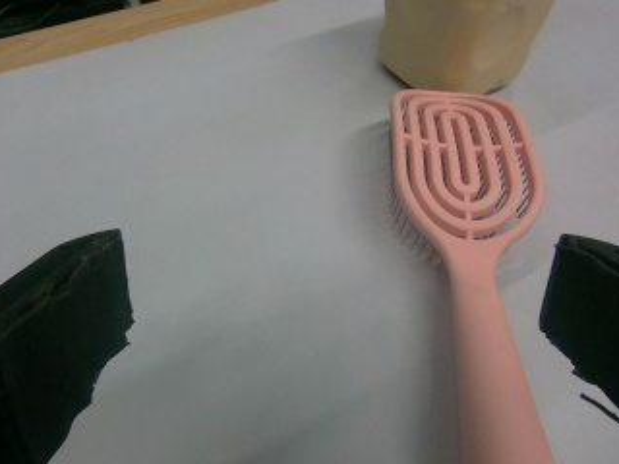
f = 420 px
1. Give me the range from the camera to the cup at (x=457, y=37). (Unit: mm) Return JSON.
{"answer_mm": 246}
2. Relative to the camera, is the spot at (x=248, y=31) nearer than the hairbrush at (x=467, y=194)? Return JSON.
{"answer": false}
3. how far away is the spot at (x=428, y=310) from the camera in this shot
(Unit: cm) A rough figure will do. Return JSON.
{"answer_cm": 20}
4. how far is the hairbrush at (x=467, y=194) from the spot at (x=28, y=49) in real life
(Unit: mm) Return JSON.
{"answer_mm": 385}
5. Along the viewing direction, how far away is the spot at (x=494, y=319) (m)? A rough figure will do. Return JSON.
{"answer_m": 0.17}
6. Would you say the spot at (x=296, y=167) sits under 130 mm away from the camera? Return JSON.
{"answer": false}
